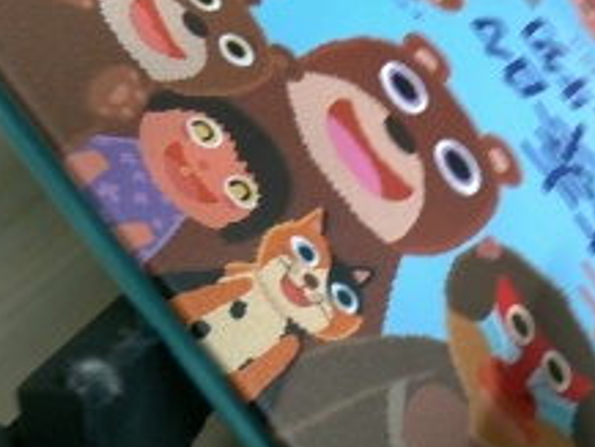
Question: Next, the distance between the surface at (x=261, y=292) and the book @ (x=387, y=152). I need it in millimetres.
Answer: 37

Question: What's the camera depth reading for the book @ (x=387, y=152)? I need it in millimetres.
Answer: 98

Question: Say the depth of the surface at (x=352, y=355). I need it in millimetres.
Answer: 76

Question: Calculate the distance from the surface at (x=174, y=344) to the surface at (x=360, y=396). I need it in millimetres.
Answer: 23

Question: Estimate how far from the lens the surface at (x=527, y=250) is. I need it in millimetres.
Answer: 107

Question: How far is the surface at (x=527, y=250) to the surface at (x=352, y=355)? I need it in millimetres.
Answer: 50

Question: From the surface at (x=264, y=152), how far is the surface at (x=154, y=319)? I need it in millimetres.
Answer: 28

